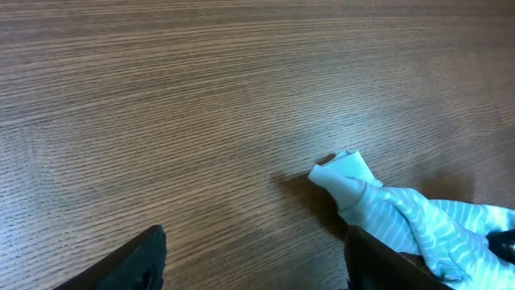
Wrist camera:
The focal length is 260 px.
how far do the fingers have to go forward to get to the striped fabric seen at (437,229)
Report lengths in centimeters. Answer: The striped fabric seen at (437,229) is 6.2 centimeters ahead.
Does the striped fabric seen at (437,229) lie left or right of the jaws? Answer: From what I can see, right.
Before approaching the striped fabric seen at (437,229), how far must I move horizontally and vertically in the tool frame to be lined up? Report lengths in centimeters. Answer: The alignment correction needed for the striped fabric seen at (437,229) in the end effector's frame is 12.2 centimeters right and 5.5 centimeters down.
